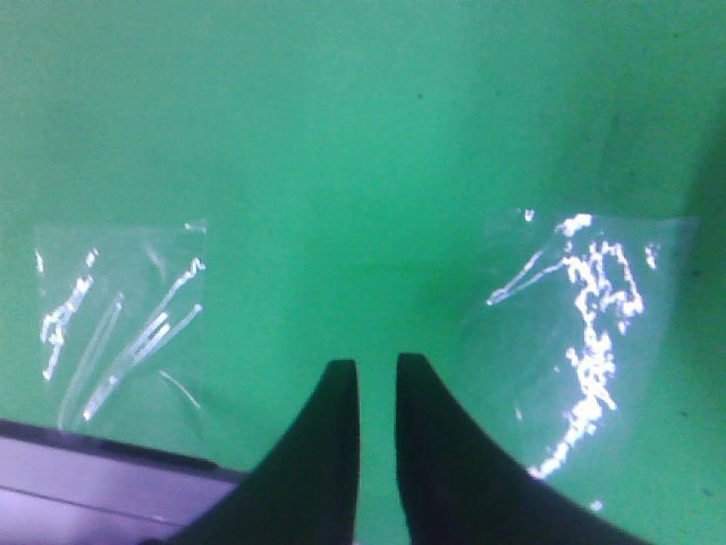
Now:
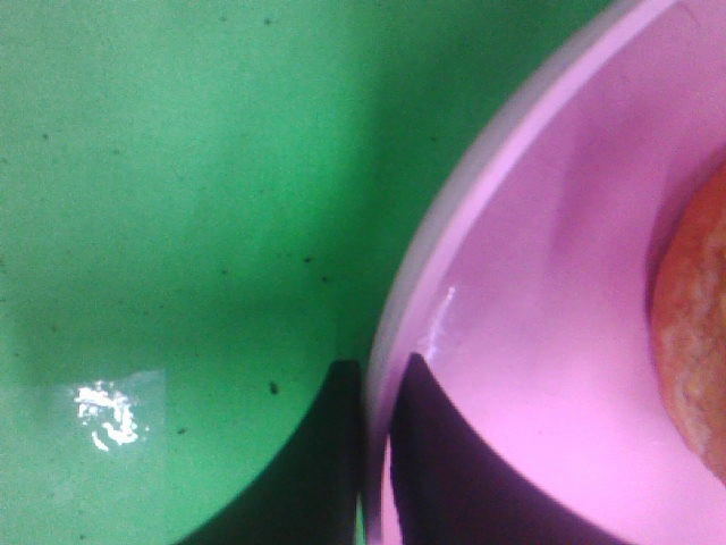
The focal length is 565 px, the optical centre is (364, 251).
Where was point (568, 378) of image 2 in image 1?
out of view
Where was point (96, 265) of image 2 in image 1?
[680, 128]
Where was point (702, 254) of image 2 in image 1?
out of view
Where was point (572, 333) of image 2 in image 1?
out of view
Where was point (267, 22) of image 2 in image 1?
out of view
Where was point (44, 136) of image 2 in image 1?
[678, 35]
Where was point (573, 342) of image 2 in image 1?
out of view
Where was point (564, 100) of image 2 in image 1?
out of view
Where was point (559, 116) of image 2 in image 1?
out of view
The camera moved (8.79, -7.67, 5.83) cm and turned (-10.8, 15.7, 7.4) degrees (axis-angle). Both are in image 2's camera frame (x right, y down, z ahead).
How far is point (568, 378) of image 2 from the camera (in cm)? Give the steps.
Match in image 1: out of view, so can't triangulate
Depth ≈ 12.9 cm
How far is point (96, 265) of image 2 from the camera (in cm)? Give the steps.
Match in image 1: (680, 128)
Lens distortion: small
With the camera's turn undone = (680, 128) rotated by (10.8, -15.7, -7.4) degrees = (489, 0)
Shift in x = 489 - 96 = 393 px
Pixels from centre = 489 - 364 = 125 px
Depth = (focal length × move right - pixels from centre × move ahead) / shift = (565 × 8.79 - 125 × 5.83) / 393 = (4966.35 - 728.75) / 393 = 4237.6 / 393 = 10.8 cm
